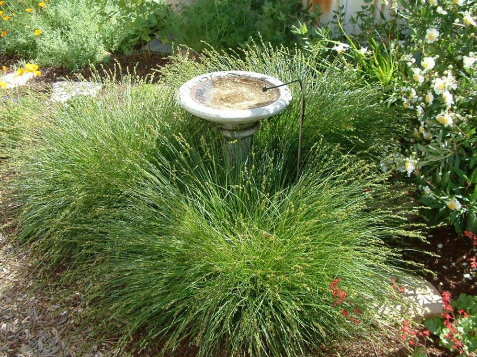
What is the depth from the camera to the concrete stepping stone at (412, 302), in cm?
243.0
